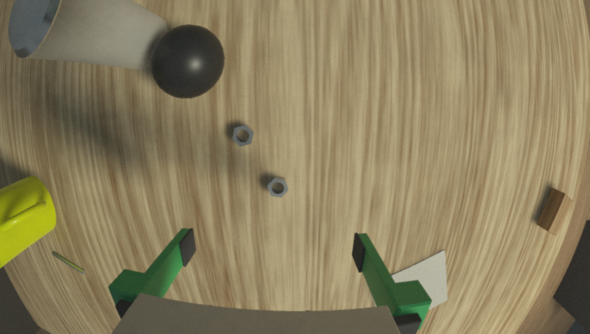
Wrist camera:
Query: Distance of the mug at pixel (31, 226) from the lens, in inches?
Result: 7.1 inches
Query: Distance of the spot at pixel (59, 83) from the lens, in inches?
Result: 7.3 inches
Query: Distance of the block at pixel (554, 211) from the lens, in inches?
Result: 8.7 inches
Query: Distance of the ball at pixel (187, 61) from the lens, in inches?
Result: 5.6 inches
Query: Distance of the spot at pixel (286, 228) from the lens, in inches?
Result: 9.2 inches
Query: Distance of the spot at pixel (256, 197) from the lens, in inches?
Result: 8.8 inches
